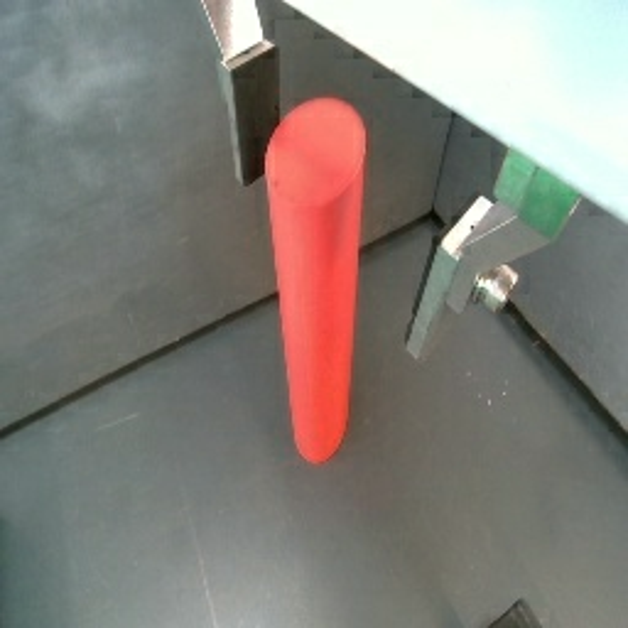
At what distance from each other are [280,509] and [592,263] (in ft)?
0.77

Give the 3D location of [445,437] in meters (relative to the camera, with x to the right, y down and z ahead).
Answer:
(0.088, 0.058, 0.244)

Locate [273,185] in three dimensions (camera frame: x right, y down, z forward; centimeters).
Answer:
(-1.1, -3.3, 13.0)

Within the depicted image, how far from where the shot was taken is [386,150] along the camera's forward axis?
1.043 ft

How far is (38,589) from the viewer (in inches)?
8.28

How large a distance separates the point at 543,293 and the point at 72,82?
0.34m

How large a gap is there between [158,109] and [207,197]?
55 millimetres

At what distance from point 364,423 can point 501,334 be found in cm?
11.8

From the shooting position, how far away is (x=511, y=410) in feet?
0.82

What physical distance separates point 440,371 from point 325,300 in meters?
0.15

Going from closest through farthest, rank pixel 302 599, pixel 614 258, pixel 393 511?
pixel 302 599
pixel 393 511
pixel 614 258

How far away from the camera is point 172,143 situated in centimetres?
26.9

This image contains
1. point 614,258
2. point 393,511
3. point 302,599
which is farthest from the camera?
point 614,258

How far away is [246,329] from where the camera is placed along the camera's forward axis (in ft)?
0.96

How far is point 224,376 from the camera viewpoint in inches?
10.79

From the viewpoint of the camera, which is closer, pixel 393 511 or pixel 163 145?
pixel 393 511

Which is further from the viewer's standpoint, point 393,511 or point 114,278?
point 114,278

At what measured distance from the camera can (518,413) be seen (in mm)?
250

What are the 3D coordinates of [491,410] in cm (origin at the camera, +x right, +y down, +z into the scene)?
(12.2, 4.7, 25.2)

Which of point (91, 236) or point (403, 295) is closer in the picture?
point (91, 236)

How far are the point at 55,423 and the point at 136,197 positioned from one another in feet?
0.42

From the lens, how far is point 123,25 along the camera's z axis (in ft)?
0.84

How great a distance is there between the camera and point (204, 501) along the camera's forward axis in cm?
23.1
